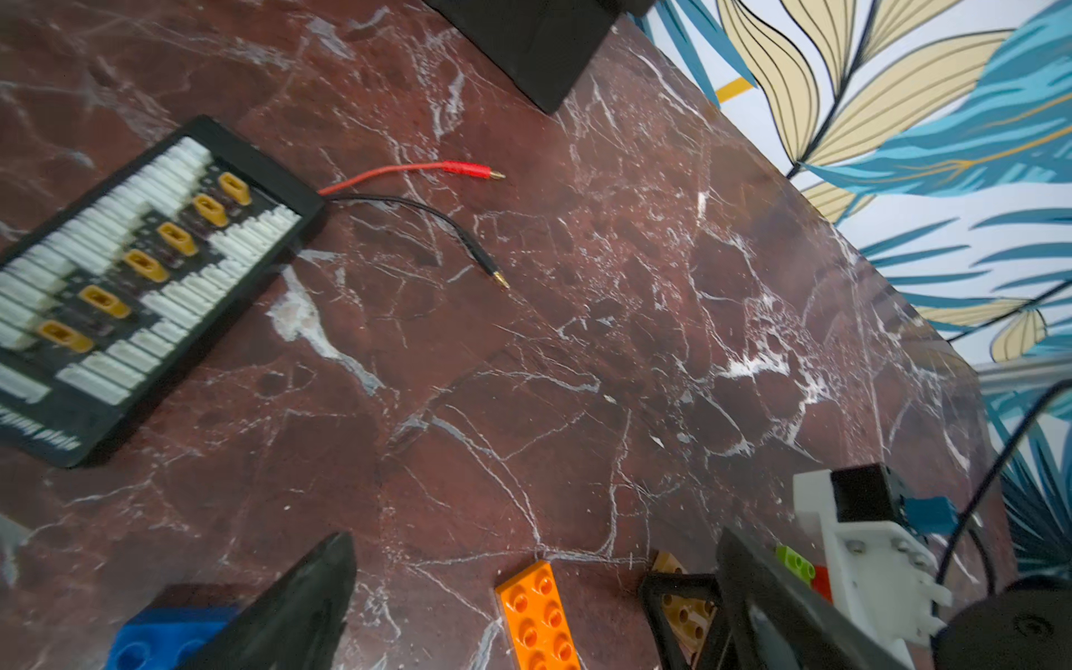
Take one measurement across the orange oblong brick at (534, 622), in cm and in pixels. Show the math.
Physical span ~ 3.1 cm
Endpoints: (508, 630), (564, 614)
Span in pixels = sqrt((564 - 508)**2 + (630 - 614)**2) = 58 px
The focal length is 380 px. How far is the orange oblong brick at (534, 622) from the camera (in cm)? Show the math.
Depth = focal length * physical span / span in pixels = 380 * 3.1 / 58 = 20.3 cm
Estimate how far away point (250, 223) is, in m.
0.180
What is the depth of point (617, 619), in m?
0.232
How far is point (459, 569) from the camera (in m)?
0.199
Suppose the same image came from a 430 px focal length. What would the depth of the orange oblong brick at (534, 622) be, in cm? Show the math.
Depth = focal length * physical span / span in pixels = 430 * 3.1 / 58 = 23.0 cm
